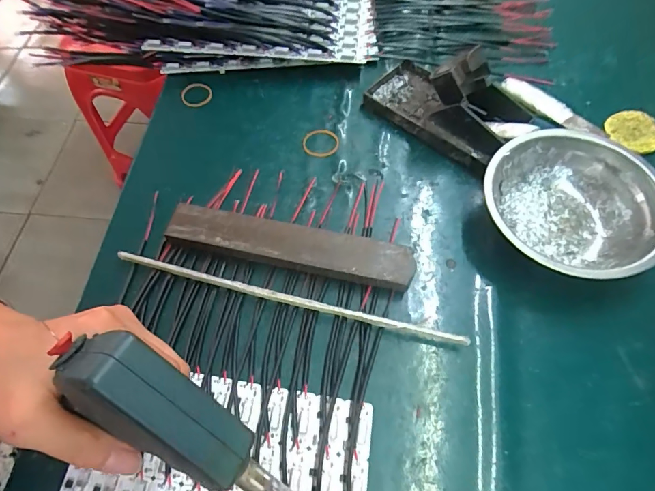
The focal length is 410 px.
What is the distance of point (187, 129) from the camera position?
41.4cm

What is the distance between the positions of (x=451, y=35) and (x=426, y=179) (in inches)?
8.05

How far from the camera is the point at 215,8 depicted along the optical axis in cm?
41.4

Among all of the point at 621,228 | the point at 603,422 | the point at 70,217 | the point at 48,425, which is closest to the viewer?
the point at 48,425

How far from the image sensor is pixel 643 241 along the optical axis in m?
0.321

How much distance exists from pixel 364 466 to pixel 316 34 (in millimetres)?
409

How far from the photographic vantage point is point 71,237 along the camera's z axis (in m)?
1.144

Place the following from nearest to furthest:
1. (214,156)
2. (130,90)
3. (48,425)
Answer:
(48,425), (214,156), (130,90)

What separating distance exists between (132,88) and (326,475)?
88.7 centimetres

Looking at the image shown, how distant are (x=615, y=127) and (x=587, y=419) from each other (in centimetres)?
26.5

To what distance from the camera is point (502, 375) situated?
0.301m

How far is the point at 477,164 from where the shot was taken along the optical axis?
37.8 cm

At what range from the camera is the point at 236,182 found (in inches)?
15.06

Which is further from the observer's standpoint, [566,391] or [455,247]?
[455,247]

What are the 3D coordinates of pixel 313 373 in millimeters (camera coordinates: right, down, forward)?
(-11, 93, 297)

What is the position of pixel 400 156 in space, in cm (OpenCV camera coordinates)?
(6.8, -8.5, 39.9)

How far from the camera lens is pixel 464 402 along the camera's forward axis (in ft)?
0.961

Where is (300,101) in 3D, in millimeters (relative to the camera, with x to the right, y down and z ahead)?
(-30, -153, 435)

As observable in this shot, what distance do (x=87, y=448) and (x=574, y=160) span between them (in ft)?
1.317

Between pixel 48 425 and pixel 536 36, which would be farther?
pixel 536 36

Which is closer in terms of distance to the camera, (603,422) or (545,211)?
(603,422)

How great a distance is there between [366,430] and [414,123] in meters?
0.275

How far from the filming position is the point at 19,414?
0.579 ft
